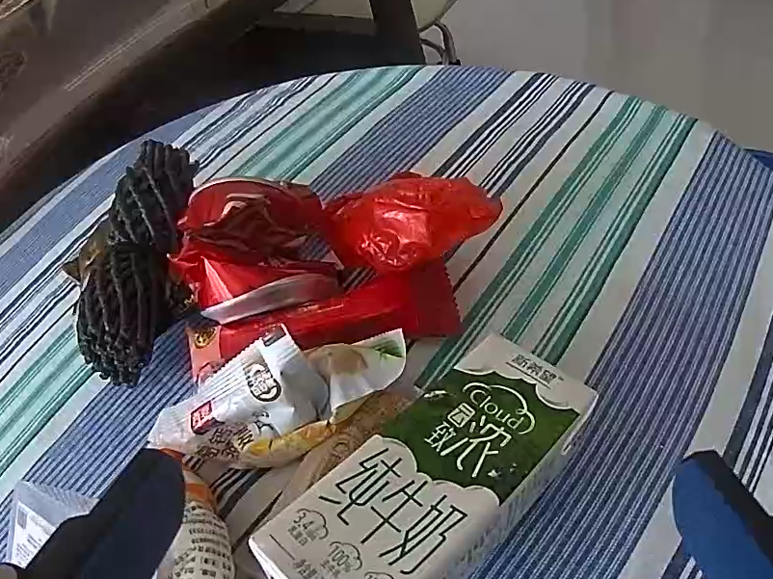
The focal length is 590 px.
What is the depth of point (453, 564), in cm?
15.0
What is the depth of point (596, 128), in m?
0.35
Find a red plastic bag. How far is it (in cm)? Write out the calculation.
Position in the image: (409, 219)
Edge pixels: (335, 250), (484, 191)
Span in the image = sqrt((484 - 335)**2 + (250 - 191)**2) = 160 px
Actual span ~ 6.8 cm
Depth = focal length * actual span / span in the image = 590 * 6.8 / 160 = 25.1 cm
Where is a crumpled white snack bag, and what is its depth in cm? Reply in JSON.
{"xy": [274, 402], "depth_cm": 19.8}
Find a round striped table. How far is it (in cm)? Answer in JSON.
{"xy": [630, 286], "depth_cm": 26.6}
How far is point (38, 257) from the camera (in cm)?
35.9
